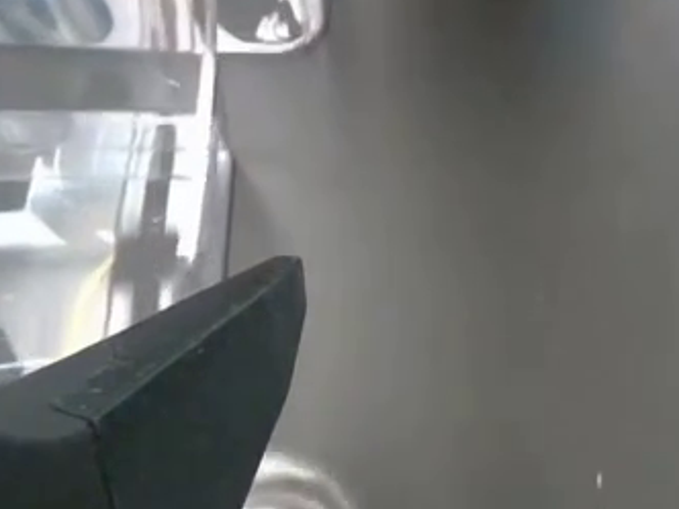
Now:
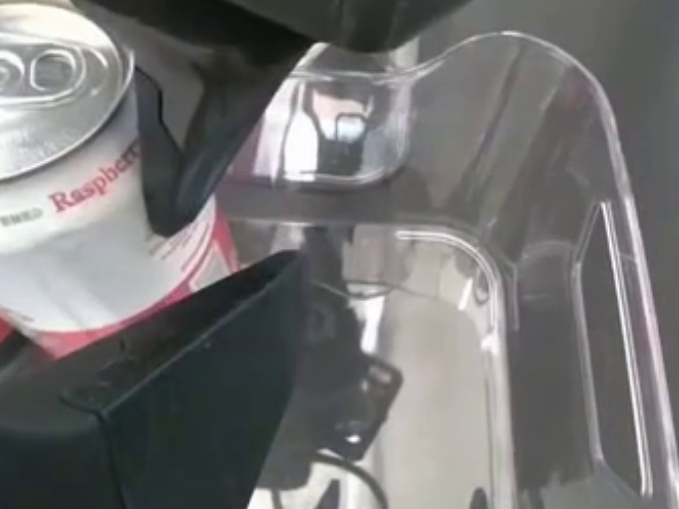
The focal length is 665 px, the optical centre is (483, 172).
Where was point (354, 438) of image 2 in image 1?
out of view
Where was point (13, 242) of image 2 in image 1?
out of view
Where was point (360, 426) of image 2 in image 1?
out of view
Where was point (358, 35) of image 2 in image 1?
moved
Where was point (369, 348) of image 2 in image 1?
out of view
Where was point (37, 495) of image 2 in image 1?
on the gripper
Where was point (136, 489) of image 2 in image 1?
on the gripper
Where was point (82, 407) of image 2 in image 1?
on the gripper
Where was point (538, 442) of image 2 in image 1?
out of view
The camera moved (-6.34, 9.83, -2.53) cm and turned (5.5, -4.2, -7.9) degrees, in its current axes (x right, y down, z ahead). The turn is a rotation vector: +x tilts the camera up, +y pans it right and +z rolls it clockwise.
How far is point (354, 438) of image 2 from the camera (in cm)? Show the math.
In image 1: out of view, so can't triangulate
Estimated depth ≈ 21.9 cm
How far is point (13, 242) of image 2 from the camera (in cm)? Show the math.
In image 1: out of view, so can't triangulate
Estimated depth ≈ 13.2 cm
